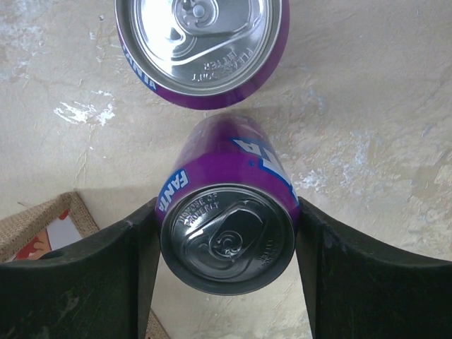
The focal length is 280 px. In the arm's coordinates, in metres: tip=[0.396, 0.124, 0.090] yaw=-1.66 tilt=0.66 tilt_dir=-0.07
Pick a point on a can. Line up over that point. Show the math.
Can: pixel (226, 236)
Going straight down, the gripper lands at: (228, 202)
Error right in the picture ≈ 0.001 m
Error up in the picture ≈ 0.003 m
Picture right, in the arm's axes = (cos(yaw), sin(yaw)) = (cos(-1.66), sin(-1.66)) = (-0.089, -0.996)
Picture up, in the arm's axes = (-sin(yaw), cos(yaw)) = (0.996, -0.089)
Move = error right × picture right + error up × picture up = 0.001 × (-0.089, -0.996) + 0.003 × (0.996, -0.089) = (0.003, -0.001) m
New position = tip + move = (0.396, 0.124) + (0.003, -0.001) = (0.399, 0.123) m
Distance to move = √(0.003² + (-0.001)²) = 0.003 m
Lined up before the move (within 0.02 m)? 0.003 < 0.02, so yes
